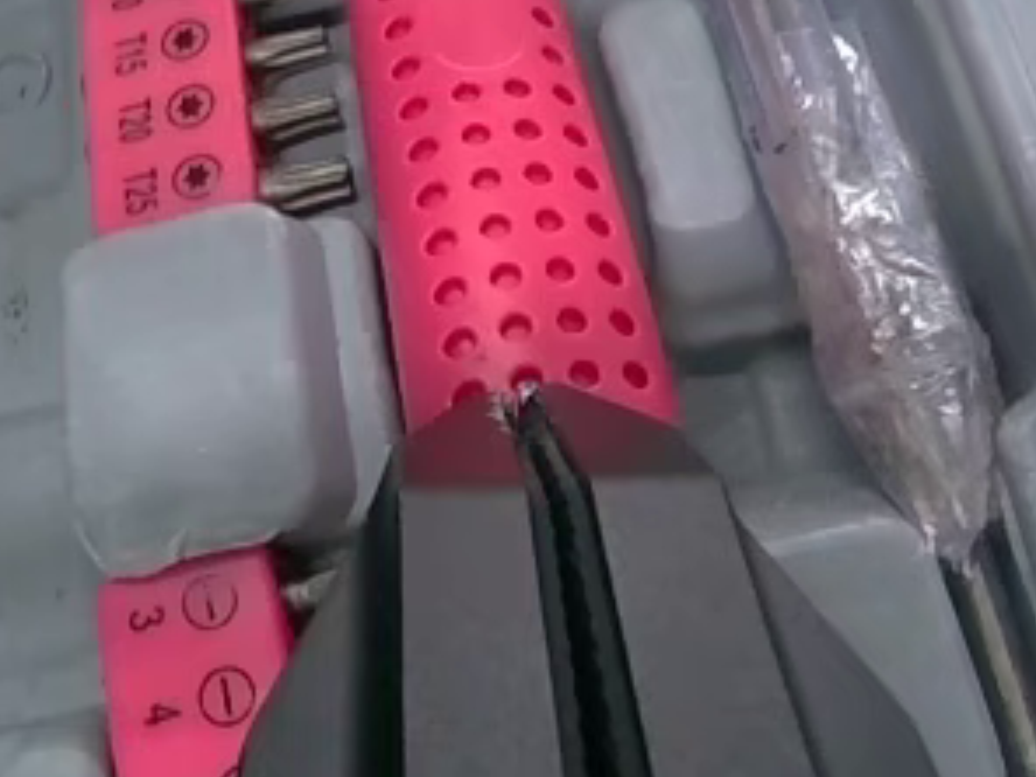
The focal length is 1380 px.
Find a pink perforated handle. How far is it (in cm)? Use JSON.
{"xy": [467, 61], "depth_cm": 12.6}
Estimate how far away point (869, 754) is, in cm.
6.3
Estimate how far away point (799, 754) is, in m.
0.06
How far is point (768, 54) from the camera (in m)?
0.13
